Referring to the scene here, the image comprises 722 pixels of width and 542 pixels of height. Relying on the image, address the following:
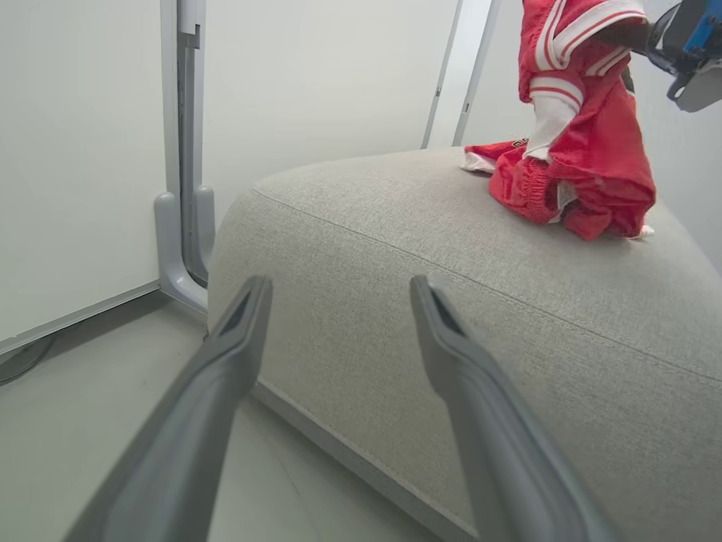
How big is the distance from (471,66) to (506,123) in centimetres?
24.4

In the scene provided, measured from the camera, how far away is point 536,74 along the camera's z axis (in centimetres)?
36.9

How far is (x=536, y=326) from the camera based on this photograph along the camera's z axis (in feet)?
0.888

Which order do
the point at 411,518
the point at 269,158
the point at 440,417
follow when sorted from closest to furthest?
the point at 440,417 → the point at 411,518 → the point at 269,158

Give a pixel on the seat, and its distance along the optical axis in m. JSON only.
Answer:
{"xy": [474, 300], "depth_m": 0.290}

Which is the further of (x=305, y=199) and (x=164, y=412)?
(x=305, y=199)

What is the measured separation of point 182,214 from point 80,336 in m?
0.271

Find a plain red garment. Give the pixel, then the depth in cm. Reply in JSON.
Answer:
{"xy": [522, 181], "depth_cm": 35.2}

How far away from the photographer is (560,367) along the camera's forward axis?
0.259 m

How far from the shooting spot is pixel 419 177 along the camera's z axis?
0.450 meters

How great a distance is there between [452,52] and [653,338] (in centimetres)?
136.1

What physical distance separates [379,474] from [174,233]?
52.5 cm

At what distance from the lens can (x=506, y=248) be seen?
317 mm

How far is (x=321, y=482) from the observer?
47.1 cm

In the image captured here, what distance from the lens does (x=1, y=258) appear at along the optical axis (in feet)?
1.434

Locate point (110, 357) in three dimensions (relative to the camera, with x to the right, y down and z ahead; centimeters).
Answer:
(-40.7, 14.1, 58.3)

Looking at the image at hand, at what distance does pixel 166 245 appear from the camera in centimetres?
64.7

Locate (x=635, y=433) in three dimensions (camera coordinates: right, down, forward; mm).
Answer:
(181, 107, 240)

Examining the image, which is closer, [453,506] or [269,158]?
[453,506]
